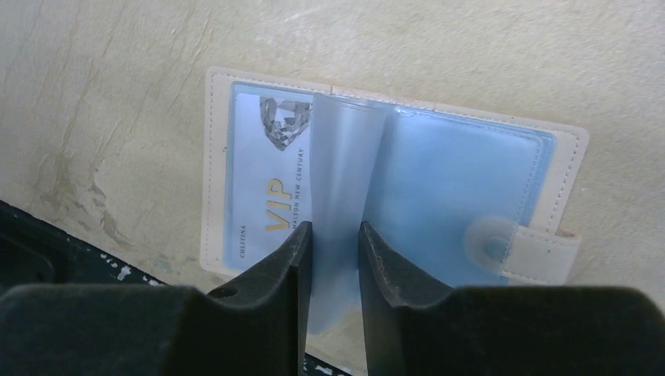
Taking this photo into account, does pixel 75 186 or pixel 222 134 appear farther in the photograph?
pixel 75 186

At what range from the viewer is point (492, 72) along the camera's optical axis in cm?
13.1

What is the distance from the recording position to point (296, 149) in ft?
0.51

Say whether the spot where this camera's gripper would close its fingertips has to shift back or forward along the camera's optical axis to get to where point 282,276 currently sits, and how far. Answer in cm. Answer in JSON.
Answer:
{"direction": "back", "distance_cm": 6.4}

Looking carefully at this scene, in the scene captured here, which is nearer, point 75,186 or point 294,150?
point 294,150

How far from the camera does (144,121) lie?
0.17 metres

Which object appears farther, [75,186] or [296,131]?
[75,186]

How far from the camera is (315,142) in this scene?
15.0 centimetres

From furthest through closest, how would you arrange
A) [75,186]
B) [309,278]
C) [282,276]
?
1. [75,186]
2. [309,278]
3. [282,276]

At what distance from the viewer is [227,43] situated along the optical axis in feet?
0.50

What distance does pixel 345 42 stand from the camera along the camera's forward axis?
141mm

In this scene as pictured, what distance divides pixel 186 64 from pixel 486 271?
168mm

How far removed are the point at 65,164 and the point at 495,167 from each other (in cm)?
22.7

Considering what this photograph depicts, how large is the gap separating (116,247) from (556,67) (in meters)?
0.24

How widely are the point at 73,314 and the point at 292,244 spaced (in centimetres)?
8.3

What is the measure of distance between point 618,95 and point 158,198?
0.21 m

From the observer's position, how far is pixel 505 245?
146 mm

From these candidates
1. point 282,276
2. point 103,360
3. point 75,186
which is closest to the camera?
point 103,360

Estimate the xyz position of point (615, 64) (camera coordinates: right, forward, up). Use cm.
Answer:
(10.0, 12.1, 4.7)

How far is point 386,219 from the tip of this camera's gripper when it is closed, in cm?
2.3

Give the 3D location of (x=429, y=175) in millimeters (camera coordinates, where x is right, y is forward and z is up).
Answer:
(38, 143, 8)

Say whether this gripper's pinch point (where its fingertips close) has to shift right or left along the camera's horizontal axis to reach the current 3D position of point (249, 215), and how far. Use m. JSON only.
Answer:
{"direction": "left", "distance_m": 0.043}

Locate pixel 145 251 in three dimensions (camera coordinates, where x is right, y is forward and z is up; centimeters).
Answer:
(-11.2, 19.6, -3.3)

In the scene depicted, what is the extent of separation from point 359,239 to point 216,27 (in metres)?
0.11

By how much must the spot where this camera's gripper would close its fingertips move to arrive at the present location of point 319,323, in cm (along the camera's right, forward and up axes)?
(-0.8, 2.2, -5.0)

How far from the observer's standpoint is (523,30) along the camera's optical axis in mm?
125

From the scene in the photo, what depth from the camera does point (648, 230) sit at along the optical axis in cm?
13.2
